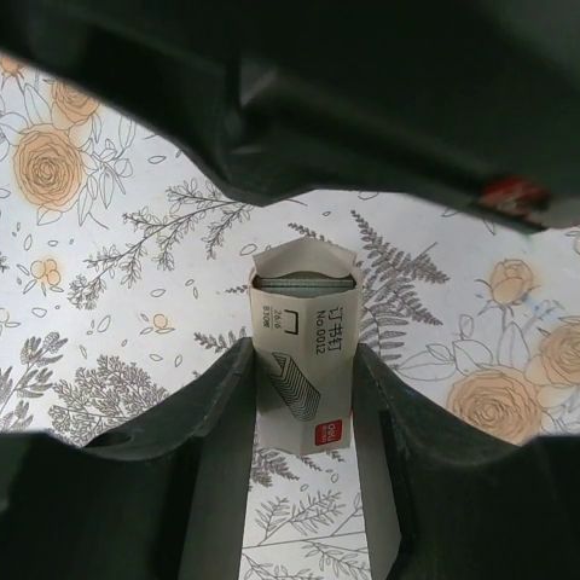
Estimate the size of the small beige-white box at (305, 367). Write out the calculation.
Real size ~ 6.3 cm
Edges: (305, 238), (305, 454)
Apparent size = 454 - 238 = 216 px
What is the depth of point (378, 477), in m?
0.093
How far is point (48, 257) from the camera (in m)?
0.239
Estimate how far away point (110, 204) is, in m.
0.226
